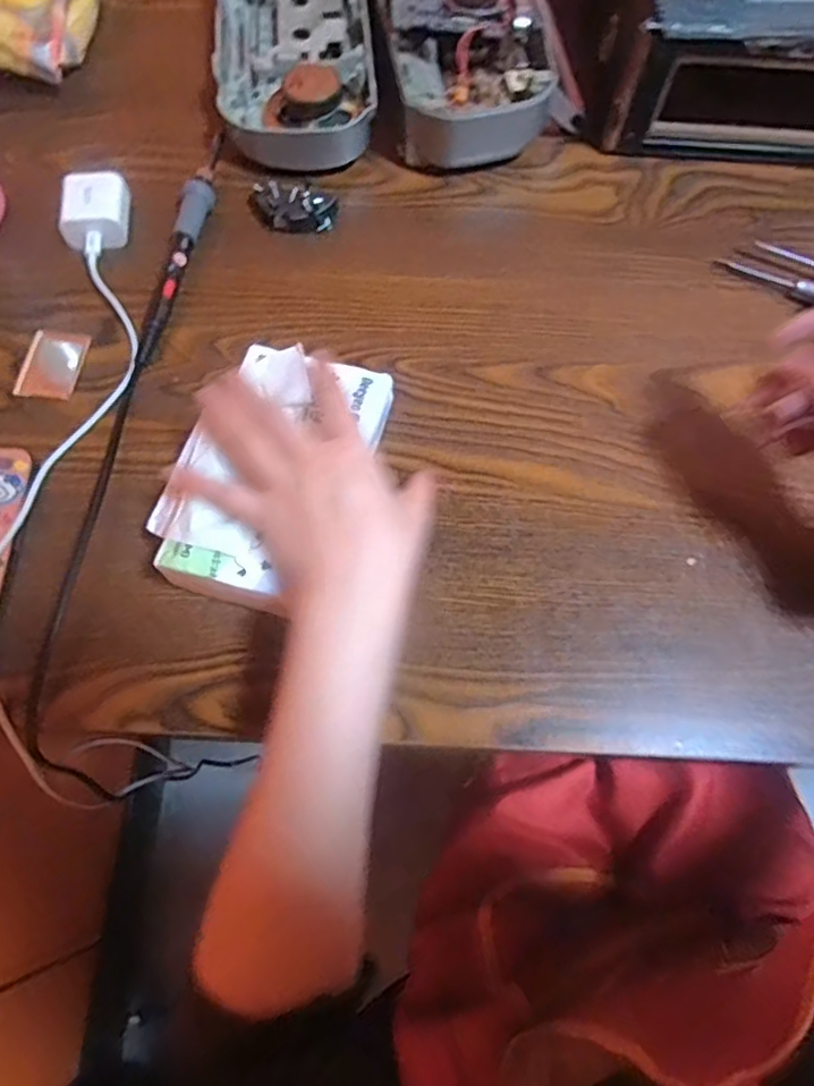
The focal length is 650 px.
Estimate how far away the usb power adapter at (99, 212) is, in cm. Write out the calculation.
Opposite edges: (103, 171), (103, 250)
Physical span across the line of sight ≈ 5.7 cm
Span in pixels = 250 - 171 = 79 px
Distance from the camera = focal length × physical span / span in pixels = 650 × 5.7 / 79 = 46.9 cm
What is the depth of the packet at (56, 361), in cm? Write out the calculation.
Opposite edges: (12, 394), (90, 337)
Physical span across the line of sight ≈ 6.3 cm
Span in pixels = √((90 - 12)² + (394 - 337)²) = 97 px
Distance from the camera = focal length × physical span / span in pixels = 650 × 6.3 / 97 = 42.2 cm
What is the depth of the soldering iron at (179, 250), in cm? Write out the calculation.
Opposite edges: (220, 131), (141, 372)
Physical span across the line of sight ≈ 17.7 cm
Span in pixels = √((220 - 141)² + (372 - 131)²) = 254 px
Distance from the camera = focal length × physical span / span in pixels = 650 × 17.7 / 254 = 45.3 cm
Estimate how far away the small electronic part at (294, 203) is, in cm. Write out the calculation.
Opposite edges: (249, 202), (338, 213)
Physical span across the line of sight ≈ 6.5 cm
Span in pixels = √((338 - 249)² + (213 - 202)²) = 90 px
Distance from the camera = focal length × physical span / span in pixels = 650 × 6.5 / 90 = 46.9 cm
